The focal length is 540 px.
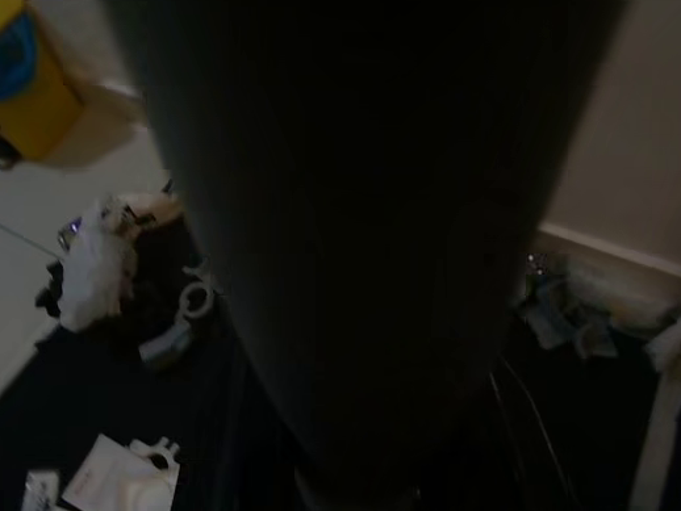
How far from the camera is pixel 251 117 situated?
0.141ft

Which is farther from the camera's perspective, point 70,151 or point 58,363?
point 70,151

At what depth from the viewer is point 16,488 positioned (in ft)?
1.876

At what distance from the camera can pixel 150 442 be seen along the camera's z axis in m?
0.583

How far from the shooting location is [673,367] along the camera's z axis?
1.868 feet

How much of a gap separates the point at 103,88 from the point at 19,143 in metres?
0.161

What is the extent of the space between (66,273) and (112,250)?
0.060 meters

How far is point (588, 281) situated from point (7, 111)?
2.769 feet

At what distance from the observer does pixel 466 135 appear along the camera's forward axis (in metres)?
0.041

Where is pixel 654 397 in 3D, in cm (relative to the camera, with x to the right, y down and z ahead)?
(32.3, 14.6, 55.7)

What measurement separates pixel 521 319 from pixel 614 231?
0.137 m

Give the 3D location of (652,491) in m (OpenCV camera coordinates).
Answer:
(0.298, 0.226, 0.521)

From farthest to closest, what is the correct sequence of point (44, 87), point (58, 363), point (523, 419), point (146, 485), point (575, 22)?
point (44, 87) → point (58, 363) → point (146, 485) → point (523, 419) → point (575, 22)

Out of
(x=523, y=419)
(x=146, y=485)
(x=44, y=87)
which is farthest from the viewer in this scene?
(x=44, y=87)

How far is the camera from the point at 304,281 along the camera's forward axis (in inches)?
2.08

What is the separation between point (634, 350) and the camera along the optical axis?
57.8cm

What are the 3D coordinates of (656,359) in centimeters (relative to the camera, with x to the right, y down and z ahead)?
(32.5, 10.7, 55.5)

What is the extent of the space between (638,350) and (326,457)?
0.606 m

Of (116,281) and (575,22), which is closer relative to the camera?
(575,22)

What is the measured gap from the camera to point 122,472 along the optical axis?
56.5cm

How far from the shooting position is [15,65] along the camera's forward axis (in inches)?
29.07

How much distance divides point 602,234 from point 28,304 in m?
0.728
